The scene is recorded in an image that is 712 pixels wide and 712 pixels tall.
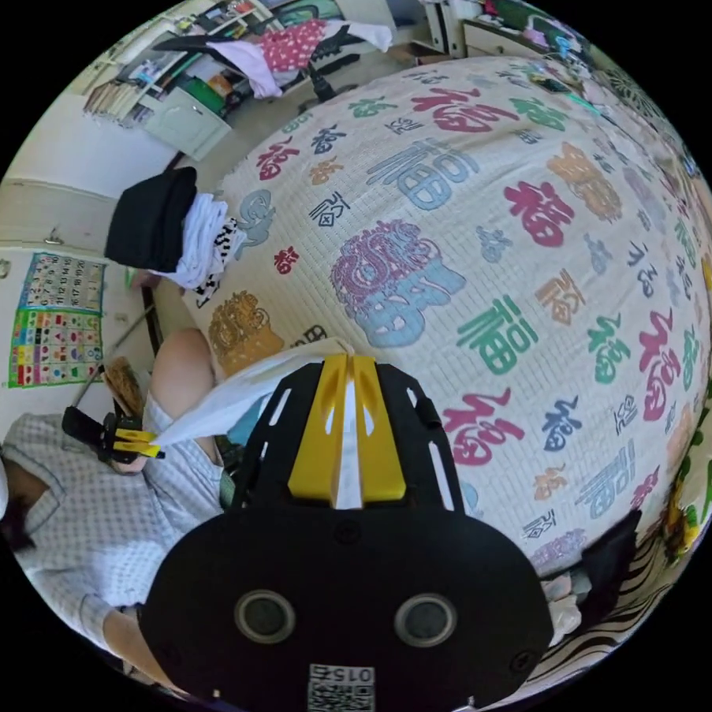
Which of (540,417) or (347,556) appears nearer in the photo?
(347,556)

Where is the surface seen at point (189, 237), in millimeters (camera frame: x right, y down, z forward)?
(-262, -189, 262)

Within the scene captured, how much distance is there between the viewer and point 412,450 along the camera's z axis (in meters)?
0.069

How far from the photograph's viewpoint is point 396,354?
26.4 cm

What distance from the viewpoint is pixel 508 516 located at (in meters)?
0.225

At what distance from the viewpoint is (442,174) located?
0.747ft

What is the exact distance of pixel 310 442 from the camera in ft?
0.235

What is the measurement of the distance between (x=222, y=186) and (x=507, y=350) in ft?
1.970

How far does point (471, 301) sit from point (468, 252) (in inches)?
2.49

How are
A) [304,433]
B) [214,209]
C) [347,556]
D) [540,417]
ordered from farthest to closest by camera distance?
[214,209]
[540,417]
[304,433]
[347,556]

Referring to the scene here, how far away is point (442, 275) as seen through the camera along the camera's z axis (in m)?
0.245

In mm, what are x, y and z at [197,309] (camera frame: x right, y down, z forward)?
(-311, -93, 364)

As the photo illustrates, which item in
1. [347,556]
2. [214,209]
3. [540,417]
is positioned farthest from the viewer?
[214,209]

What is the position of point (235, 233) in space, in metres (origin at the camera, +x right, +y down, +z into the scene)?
(-0.207, -0.212, 0.315)

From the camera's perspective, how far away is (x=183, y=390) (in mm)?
350

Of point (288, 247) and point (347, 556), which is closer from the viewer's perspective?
point (347, 556)

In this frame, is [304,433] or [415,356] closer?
[304,433]

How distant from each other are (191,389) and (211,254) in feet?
0.822

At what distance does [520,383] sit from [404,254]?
0.686 ft

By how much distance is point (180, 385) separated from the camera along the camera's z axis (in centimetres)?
35.0

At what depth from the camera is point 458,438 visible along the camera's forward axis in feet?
0.793

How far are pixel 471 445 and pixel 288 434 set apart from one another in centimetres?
24.6

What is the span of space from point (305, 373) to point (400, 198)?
0.896 ft
